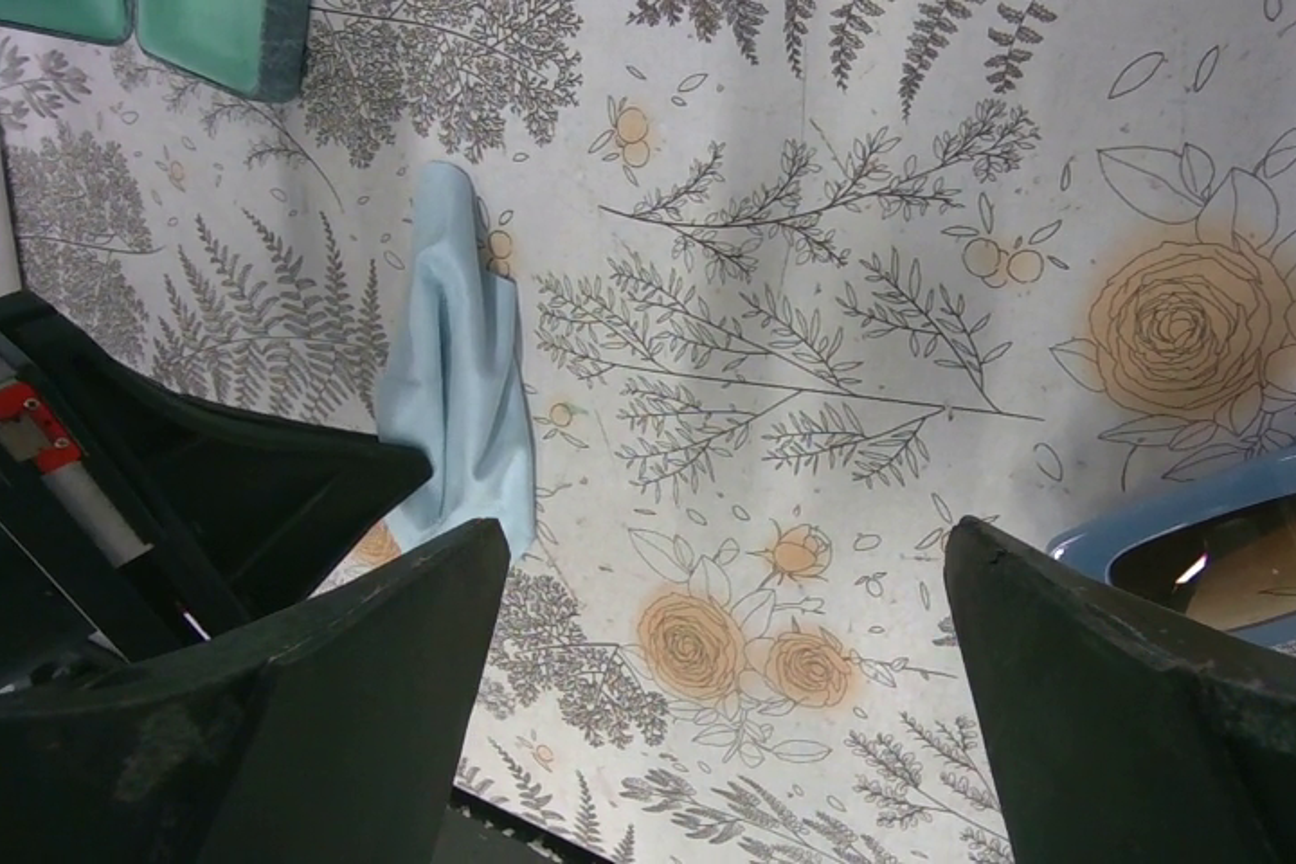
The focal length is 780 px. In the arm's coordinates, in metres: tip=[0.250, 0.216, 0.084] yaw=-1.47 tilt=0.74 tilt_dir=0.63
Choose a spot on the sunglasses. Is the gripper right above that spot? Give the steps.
Sunglasses: pixel (1287, 540)
Spot straight below the gripper: (845, 440)
Gap right in the image ≈ 0.104 m
Gap up in the image ≈ -0.008 m
Image right, in the arm's axes = (cos(yaw), sin(yaw)) = (cos(-1.47), sin(-1.47)) = (0.101, -0.995)
Image up, in the arm's axes = (-sin(yaw), cos(yaw)) = (0.995, 0.101)
Move = gap right × image right + gap up × image up = 0.104 × (0.101, -0.995) + (-0.008) × (0.995, 0.101) = (0.003, -0.104) m
Goal = tip + move = (0.250, 0.216) + (0.003, -0.104) = (0.253, 0.112) m
Length of the move = √(0.003² + (-0.104)²) = 0.104 m
Lined up (within 0.02 m)? 0.104 ≥ 0.02, so no
